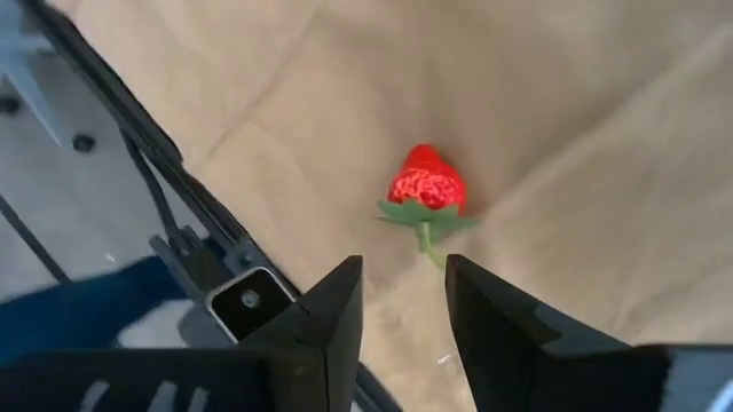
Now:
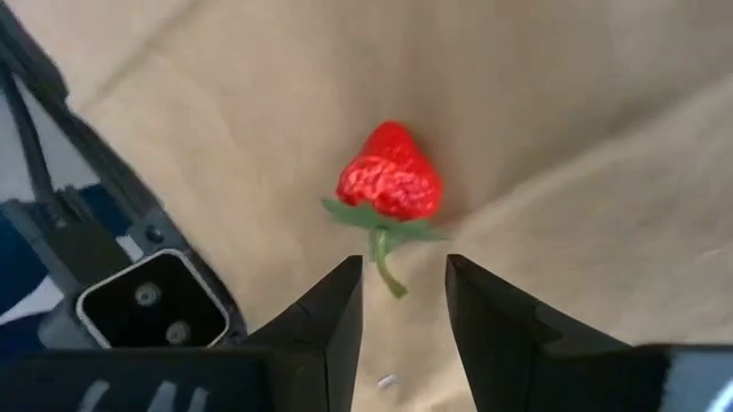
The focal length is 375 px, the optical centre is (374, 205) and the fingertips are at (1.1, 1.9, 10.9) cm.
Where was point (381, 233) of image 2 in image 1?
[425, 225]
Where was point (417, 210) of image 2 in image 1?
[450, 200]
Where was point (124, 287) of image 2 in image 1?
[234, 294]
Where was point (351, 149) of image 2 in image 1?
[393, 170]
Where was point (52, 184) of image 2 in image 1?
[176, 225]
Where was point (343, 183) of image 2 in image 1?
[392, 190]
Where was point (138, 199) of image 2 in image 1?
[231, 233]
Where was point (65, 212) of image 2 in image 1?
[187, 244]
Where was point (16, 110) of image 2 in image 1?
[146, 176]
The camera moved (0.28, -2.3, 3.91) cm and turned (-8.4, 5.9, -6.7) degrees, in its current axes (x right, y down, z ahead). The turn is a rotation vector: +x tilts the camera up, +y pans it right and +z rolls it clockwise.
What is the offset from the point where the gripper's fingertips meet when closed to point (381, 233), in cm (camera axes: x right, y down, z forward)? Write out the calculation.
Match in image 1: (425, 225)
Lens distortion: small
Without the rotation = (425, 225) rotated by (8.4, -5.9, 6.7) degrees = (387, 174)
Parallax in y = 174 - 233 = -59 px
Pixels from centre = 174 - 205 = -31 px
Depth = (focal length * move down - pixels from centre * move ahead) / parallax = (375 * (-2.3) - (-31) * 3.91) / (-59) = (-862.5 - (-121.21)) / (-59) = -741.29 / (-59) = 12.6 cm
Right of the camera = (x - centre x) * depth / focal length = (381 - 374) * 12.6 / 375 = 0.2 cm
Down from the camera = (y - centre y) * depth / focal length = (233 - 205) * 12.6 / 375 = 0.9 cm
From the fingertips = (right, down, depth) - fingertips = (0.2, 0.9, 12.6) - (1.1, 1.9, 10.9) = (-0.9, -1.0, 1.7) cm
Between the fingers? no
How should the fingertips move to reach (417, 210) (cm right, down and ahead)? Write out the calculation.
Match in image 1: (450, 200)
Lens distortion: small
Without the rotation = (450, 200) rotated by (8.4, -5.9, 6.7) degrees = (414, 152)
Parallax in y = 152 - 210 = -58 px
Pixels from centre = 152 - 205 = -53 px
Depth = (focal length * move down - pixels from centre * move ahead) / parallax = (375 * (-2.3) - (-53) * 3.91) / (-58) = (-862.5 - (-207.23)) / (-58) = -655.27 / (-58) = 11.3 cm
Right of the camera = (x - centre x) * depth / focal length = (417 - 374) * 11.3 / 375 = 1.3 cm
Down from the camera = (y - centre y) * depth / focal length = (210 - 205) * 11.3 / 375 = 0.2 cm
From the fingertips = (right, down, depth) - fingertips = (1.3, 0.2, 11.3) - (1.1, 1.9, 10.9) = (0.2, -1.7, 0.4) cm
Between the fingers? maybe
